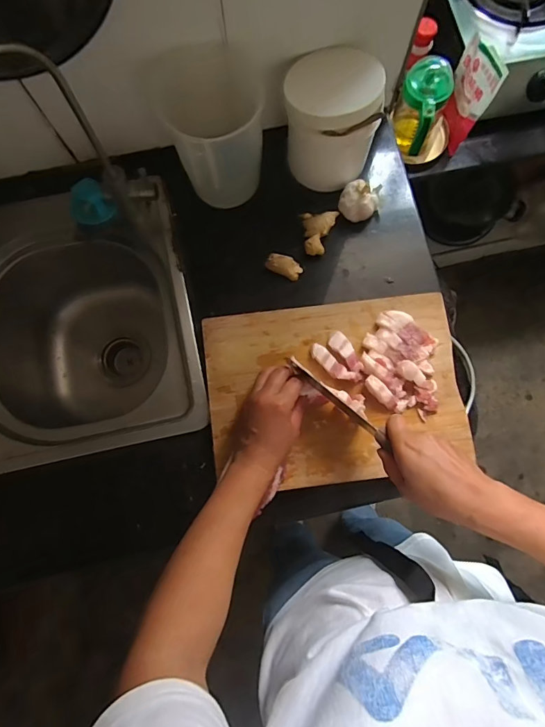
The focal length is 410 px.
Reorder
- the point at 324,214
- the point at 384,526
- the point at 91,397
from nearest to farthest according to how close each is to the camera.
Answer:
the point at 324,214 → the point at 91,397 → the point at 384,526

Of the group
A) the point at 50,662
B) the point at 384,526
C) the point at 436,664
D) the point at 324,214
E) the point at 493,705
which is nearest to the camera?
the point at 493,705

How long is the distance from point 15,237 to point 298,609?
0.662 meters

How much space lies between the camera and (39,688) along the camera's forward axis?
1.188m

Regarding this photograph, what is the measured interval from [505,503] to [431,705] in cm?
20.4

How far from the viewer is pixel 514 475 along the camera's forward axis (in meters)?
1.290

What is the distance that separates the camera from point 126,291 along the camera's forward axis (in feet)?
2.548

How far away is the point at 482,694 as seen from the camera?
8.31 inches

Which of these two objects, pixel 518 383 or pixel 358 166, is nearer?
pixel 358 166

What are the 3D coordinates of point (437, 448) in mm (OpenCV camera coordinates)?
(169, 87, 412)

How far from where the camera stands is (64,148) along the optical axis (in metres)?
0.600

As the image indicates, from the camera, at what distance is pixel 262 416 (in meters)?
0.462

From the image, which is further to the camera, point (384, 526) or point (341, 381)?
point (384, 526)

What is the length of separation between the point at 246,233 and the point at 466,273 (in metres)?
1.018

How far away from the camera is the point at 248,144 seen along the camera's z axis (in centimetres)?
52.3

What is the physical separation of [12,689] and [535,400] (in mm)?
1798

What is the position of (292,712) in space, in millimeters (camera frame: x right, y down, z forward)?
(13, 228, 264)

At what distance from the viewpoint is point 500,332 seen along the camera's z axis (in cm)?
137.4

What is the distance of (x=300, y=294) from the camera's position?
0.597 metres

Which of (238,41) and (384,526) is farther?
(384,526)

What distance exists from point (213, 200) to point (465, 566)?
58.8cm

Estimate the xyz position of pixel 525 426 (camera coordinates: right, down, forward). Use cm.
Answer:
(83.9, 21.0, 133.2)

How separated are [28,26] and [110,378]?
50.9 centimetres
